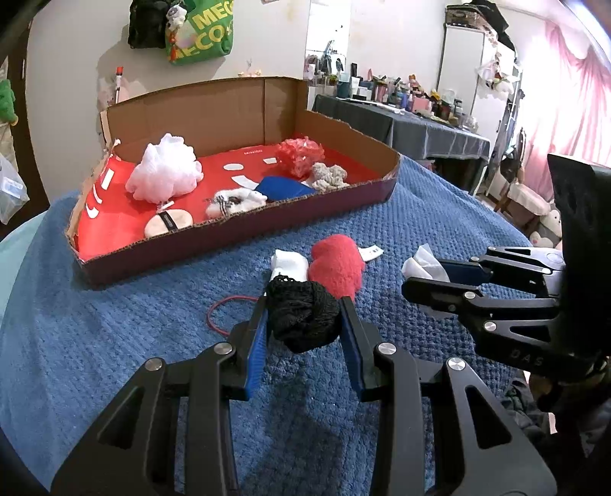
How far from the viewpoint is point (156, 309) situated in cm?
15.2

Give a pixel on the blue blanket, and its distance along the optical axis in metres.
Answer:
[115,343], 0.121 metres

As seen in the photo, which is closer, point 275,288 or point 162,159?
point 275,288

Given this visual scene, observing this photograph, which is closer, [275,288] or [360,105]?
[275,288]

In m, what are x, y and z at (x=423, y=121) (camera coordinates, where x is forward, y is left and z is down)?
(0.987, -0.621, -0.634)

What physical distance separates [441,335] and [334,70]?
155.8 cm

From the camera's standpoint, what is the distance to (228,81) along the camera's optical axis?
312 mm

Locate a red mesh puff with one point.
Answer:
[300, 153]

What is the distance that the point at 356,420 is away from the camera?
4.23 inches

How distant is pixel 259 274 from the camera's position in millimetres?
190

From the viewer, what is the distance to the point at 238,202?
0.24 m

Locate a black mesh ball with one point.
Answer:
[302, 317]

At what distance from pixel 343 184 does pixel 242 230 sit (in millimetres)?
148

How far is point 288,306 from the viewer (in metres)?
0.10

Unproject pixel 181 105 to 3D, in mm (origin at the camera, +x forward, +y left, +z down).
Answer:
(298, 197, -225)

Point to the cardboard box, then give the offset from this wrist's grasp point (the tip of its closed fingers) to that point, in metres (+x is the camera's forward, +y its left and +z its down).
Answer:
(244, 237), offset (0.081, 0.053, -0.041)

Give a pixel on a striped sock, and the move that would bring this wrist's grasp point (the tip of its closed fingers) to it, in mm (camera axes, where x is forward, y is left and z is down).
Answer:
(233, 200), offset (114, 75, -81)

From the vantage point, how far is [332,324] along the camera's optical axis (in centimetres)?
10.3

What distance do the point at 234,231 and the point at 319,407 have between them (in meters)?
0.15

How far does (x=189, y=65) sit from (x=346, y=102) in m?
0.84

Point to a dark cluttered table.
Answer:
[401,115]

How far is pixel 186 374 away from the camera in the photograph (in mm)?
66

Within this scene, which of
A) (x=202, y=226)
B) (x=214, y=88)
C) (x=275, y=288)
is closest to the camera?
(x=275, y=288)
